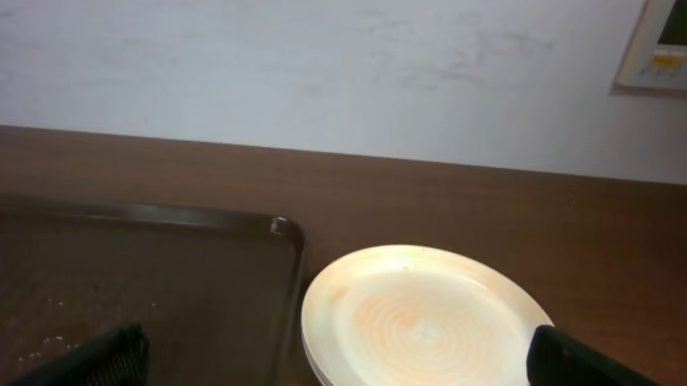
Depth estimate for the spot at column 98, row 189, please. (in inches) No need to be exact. roughly 19 inches
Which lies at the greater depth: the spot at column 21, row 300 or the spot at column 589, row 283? the spot at column 589, row 283
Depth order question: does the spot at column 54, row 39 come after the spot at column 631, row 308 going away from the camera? yes
